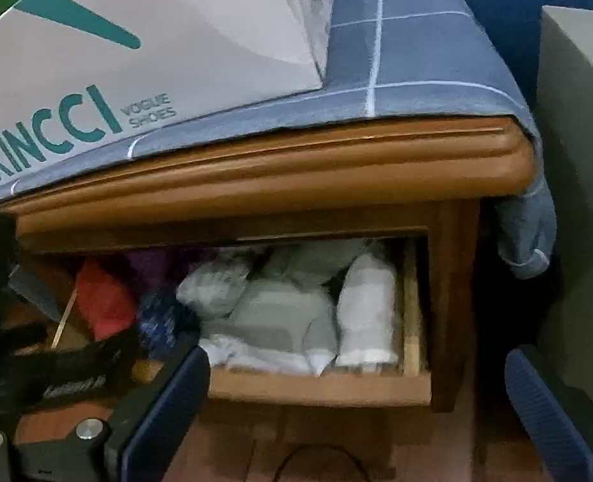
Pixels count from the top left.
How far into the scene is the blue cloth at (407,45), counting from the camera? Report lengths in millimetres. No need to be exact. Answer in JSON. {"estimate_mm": 205}
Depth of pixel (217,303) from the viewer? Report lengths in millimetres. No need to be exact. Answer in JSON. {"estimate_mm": 339}
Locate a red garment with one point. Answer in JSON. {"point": [106, 295]}
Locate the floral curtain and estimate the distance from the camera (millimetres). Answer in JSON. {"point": null, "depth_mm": null}
